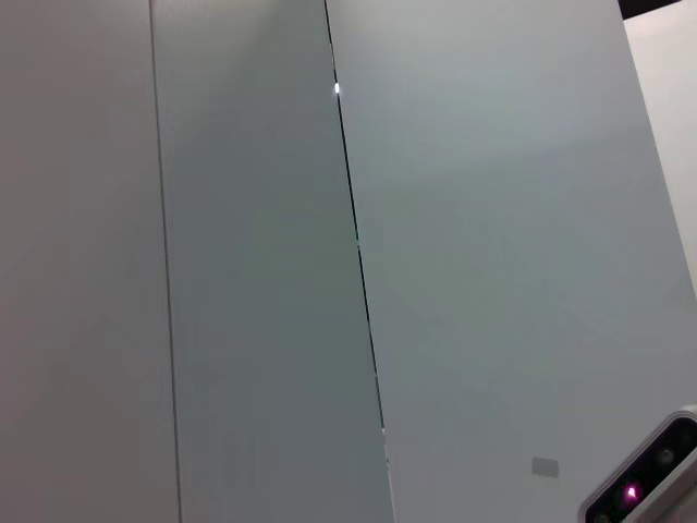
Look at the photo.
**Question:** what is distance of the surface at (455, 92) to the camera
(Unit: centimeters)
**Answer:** The camera is 93.1cm from the surface at (455, 92).

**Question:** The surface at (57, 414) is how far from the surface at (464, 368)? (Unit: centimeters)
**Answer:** Close to 52.3cm.

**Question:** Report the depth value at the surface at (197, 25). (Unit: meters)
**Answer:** 0.742m, roughly.

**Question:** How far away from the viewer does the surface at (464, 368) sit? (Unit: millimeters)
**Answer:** Estimated at 851mm.

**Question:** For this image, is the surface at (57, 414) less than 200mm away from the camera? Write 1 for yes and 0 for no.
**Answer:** 0

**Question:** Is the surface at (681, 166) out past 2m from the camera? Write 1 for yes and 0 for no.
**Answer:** 0

